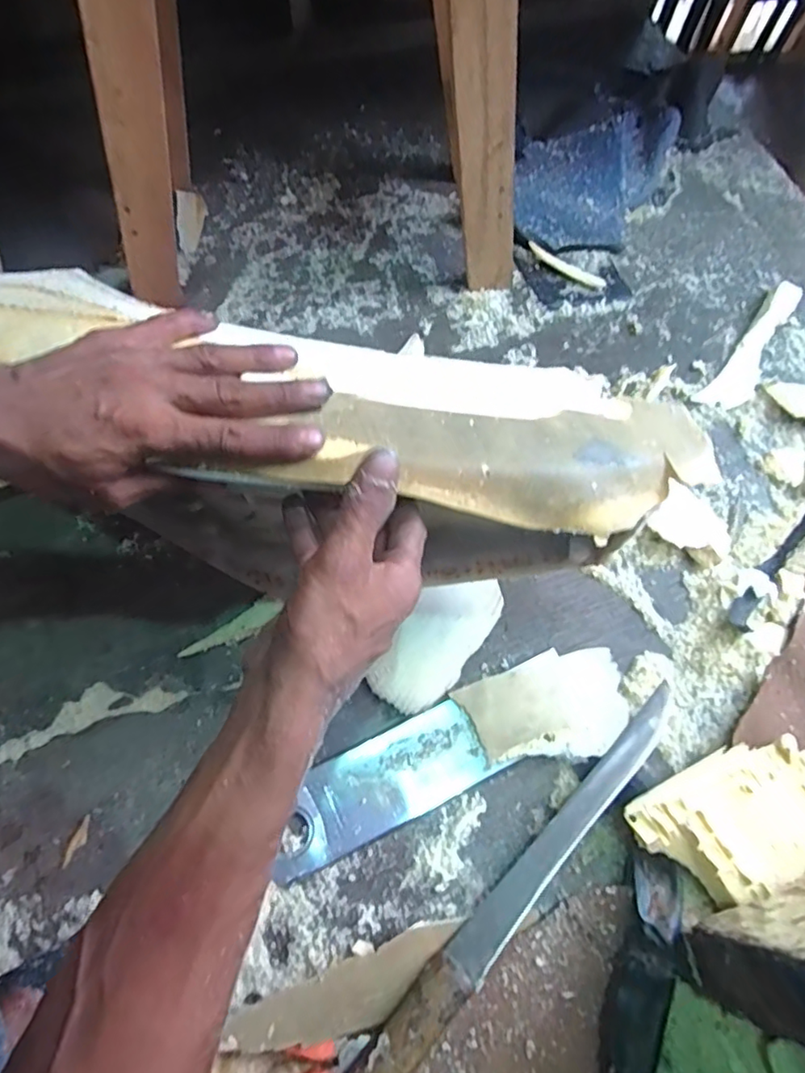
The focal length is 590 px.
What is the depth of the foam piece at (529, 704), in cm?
54.0
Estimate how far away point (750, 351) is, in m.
0.712
